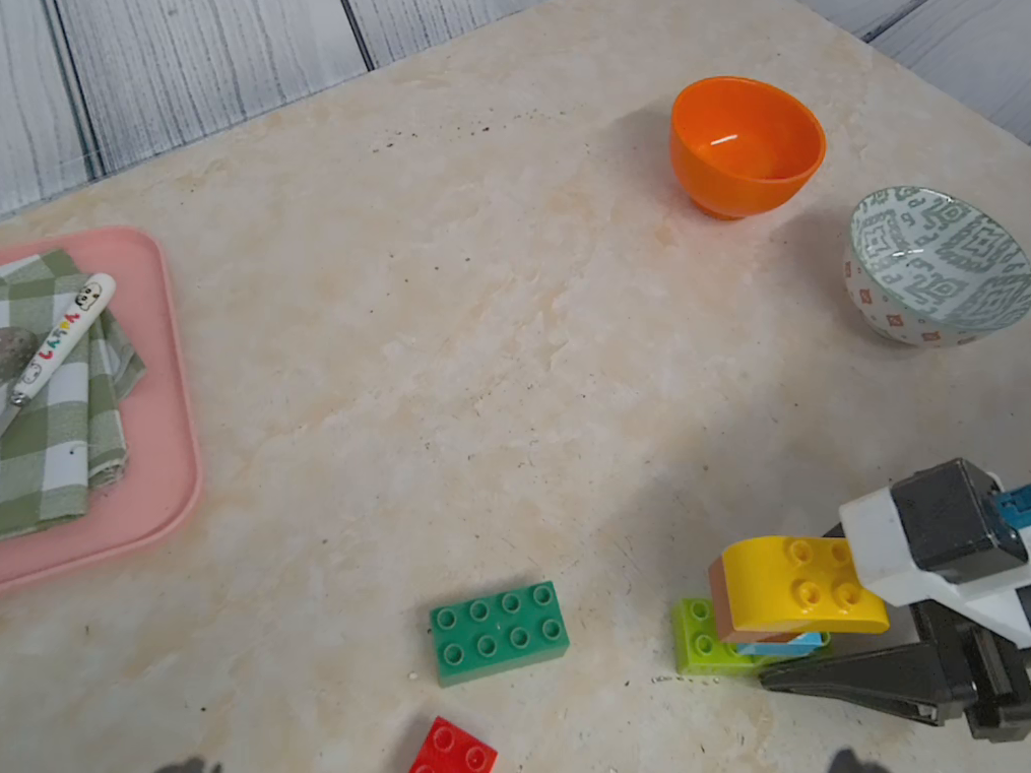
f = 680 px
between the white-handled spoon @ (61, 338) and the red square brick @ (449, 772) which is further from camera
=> From the camera's viewpoint, the farther of the white-handled spoon @ (61, 338) and the red square brick @ (449, 772) is the white-handled spoon.
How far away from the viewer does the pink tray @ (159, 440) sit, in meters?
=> From the lens, the pink tray @ (159, 440) is about 0.371 m away.
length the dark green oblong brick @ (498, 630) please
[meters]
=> The longest visible dimension of the dark green oblong brick @ (498, 630) is 0.062 m.
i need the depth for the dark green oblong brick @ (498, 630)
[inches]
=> The dark green oblong brick @ (498, 630) appears at a camera distance of 12.8 in.
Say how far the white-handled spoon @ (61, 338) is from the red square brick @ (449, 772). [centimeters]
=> The white-handled spoon @ (61, 338) and the red square brick @ (449, 772) sit about 29.4 cm from each other.
